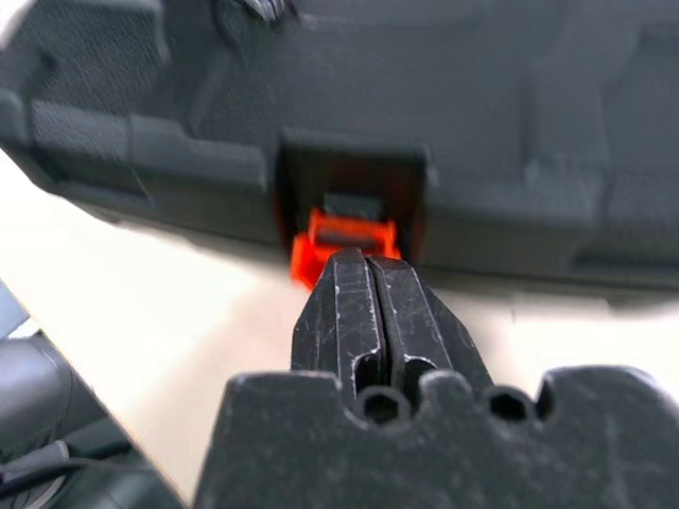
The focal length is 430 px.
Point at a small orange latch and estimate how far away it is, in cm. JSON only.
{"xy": [318, 249], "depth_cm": 11.1}
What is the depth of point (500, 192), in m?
0.092
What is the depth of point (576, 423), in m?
0.046
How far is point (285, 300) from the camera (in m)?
0.148
